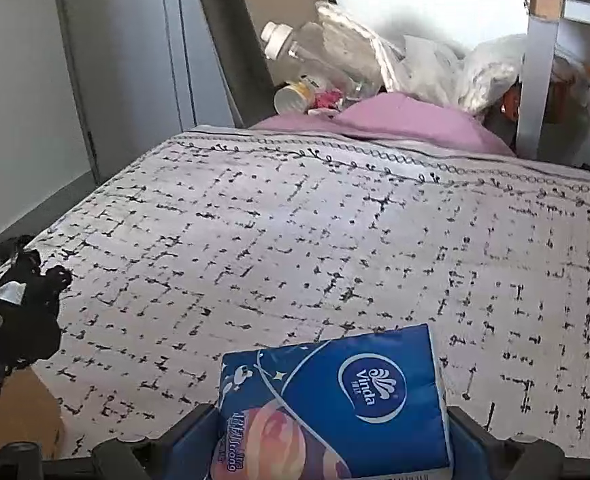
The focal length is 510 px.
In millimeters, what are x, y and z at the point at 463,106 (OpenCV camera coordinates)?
(269, -222, 778)

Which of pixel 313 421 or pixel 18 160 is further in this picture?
pixel 18 160

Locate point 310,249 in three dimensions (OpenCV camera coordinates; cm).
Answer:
(1.5, 0.9, 48.0)

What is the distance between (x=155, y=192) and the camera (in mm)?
596

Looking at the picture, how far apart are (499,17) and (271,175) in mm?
679

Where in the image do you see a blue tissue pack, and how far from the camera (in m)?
[334,408], 0.126 m

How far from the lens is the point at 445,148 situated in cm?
67.9

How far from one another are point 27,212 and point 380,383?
1653 mm

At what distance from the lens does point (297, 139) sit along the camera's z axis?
666 mm

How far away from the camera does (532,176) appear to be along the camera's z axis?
539 mm

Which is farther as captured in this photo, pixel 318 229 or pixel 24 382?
pixel 318 229

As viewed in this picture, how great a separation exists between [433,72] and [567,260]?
19.44 inches

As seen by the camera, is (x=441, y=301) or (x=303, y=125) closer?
(x=441, y=301)

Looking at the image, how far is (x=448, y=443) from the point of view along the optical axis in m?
0.112

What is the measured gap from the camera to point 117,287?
45.8 cm

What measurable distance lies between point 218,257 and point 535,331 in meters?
0.294

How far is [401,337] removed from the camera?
13.7 centimetres

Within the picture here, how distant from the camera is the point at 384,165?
59.8cm
